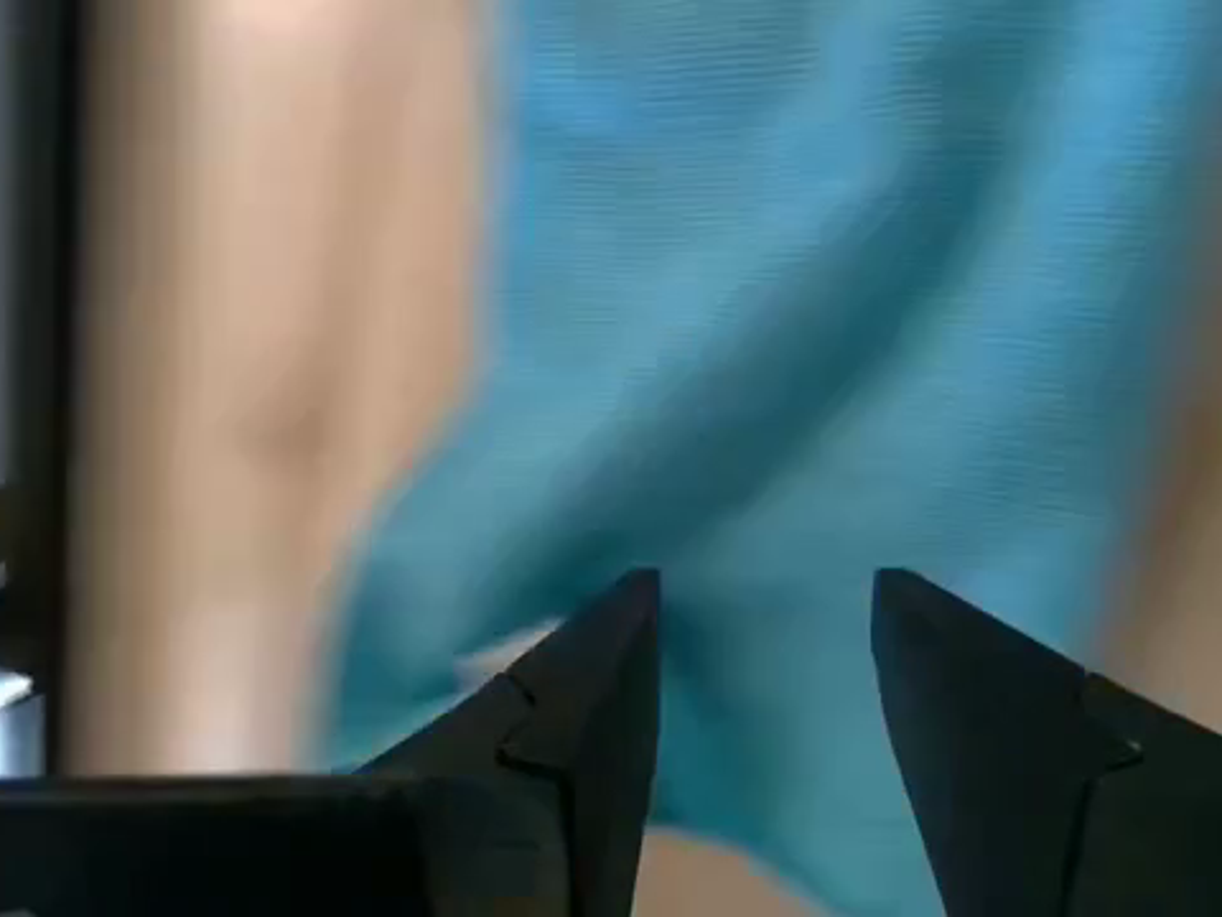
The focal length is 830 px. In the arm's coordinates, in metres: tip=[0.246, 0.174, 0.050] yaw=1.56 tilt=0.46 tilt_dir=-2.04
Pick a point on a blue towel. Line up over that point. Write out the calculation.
Blue towel: at (841, 253)
Going straight down, the gripper lands at: (872, 527)
Error right in the image ≈ -0.006 m
Error up in the image ≈ 0.051 m
Image right, in the arm's axes = (cos(yaw), sin(yaw)) = (cos(1.56), sin(1.56)) = (0.011, 1.000)
Image up, in the arm's axes = (-sin(yaw), cos(yaw)) = (-1.000, 0.011)
Move = error right * image right + error up * image up = -0.006 * (0.011, 1.000) + 0.051 * (-1.000, 0.011) = (-0.051, -0.005) m
New position = tip + move = (0.246, 0.174) + (-0.051, -0.005) = (0.195, 0.169) m
Distance to move = sqrt((-0.051)^2 + (-0.005)^2) = 0.051 m
Lined up already (within 0.02 m)? 0.051 >= 0.02, so no
